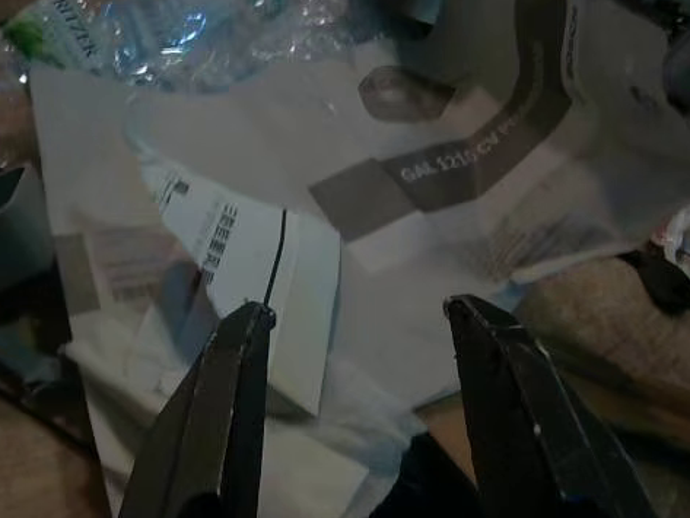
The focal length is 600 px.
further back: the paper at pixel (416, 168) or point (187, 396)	the paper at pixel (416, 168)
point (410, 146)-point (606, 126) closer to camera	point (606, 126)
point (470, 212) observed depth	0.261 m
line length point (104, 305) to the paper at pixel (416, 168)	0.149 m
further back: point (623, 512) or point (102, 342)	point (102, 342)
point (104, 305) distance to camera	0.204 m
